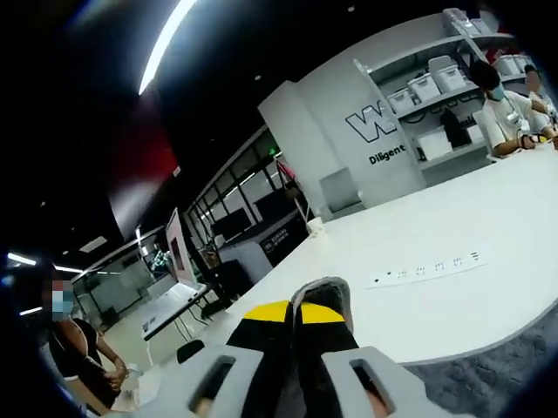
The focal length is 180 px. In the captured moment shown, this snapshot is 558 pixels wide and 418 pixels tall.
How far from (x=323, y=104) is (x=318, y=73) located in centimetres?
52.5

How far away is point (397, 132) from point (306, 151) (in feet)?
4.267

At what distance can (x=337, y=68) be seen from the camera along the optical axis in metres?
1.915

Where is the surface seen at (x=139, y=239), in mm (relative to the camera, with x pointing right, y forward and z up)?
(-4426, 4128, -632)

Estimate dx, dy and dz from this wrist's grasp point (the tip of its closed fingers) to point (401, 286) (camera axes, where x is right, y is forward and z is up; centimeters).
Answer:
(20.7, 16.5, -7.8)

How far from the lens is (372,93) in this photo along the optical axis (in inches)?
72.86

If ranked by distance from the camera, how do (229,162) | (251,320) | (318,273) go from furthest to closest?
(229,162) > (318,273) > (251,320)

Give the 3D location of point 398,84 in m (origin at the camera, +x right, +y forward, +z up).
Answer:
(1.360, 1.549, 1.664)

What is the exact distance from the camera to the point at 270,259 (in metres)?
2.222

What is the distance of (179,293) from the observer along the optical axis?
1.682 ft

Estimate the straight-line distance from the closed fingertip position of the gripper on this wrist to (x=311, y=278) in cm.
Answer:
42.2

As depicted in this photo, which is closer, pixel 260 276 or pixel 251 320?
pixel 251 320

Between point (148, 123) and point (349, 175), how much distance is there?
2170 mm

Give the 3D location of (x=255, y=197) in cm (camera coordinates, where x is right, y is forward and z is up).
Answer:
(-78.0, 428.1, 48.3)

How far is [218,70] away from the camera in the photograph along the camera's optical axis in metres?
1.527

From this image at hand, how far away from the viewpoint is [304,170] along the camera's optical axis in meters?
2.597

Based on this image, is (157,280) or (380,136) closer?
(380,136)

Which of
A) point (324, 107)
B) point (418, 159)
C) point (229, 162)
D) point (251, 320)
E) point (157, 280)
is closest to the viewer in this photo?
point (251, 320)

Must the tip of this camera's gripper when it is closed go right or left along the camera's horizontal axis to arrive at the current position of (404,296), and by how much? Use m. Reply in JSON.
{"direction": "right", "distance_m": 0.196}

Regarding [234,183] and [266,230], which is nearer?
[266,230]

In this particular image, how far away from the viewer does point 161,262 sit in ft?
11.149

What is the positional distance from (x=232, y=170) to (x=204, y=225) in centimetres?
225.3

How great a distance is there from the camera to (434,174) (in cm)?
177.3

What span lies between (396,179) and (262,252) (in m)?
1.996

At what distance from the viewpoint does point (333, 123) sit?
91.07 inches

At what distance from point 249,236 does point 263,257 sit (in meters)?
0.393

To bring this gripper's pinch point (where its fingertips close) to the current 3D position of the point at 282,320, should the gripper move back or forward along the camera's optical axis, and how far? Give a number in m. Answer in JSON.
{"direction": "back", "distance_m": 0.044}
